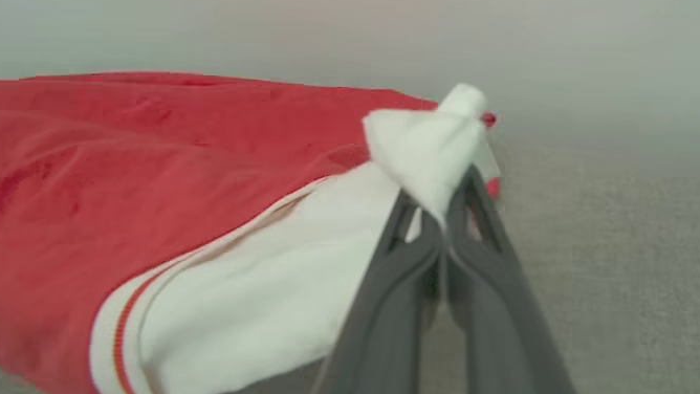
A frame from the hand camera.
I want to know how far pixel <194, 271> is from the camera. I need it in millimeters. Just the number.
=> 169
Depth of pixel <177, 298> from the viewer (millimeters)? Just the number.
=> 164
What's the depth of pixel <686, 94> in this frame (millimeters)? Just the number.
=> 416
